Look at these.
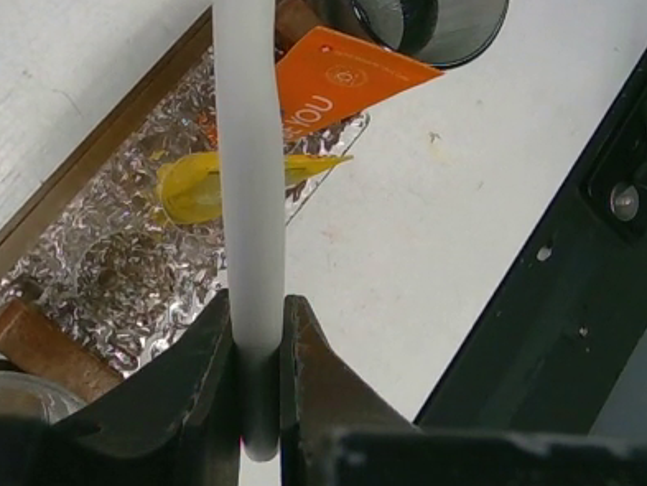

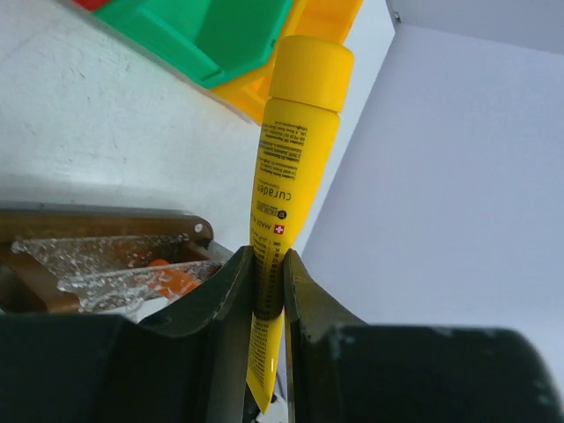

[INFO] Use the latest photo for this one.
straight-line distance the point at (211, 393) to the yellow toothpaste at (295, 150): 3.2 in.
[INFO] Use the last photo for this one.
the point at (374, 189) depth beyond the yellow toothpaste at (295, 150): 27.0 in.
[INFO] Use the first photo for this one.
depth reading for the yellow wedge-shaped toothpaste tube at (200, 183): 9.6 in.
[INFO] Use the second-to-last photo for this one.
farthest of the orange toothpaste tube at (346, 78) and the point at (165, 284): The point at (165, 284).
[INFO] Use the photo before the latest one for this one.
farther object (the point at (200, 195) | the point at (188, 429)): The point at (200, 195).
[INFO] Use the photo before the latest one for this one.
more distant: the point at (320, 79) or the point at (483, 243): The point at (483, 243).
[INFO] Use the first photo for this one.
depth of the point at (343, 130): 11.8 in.
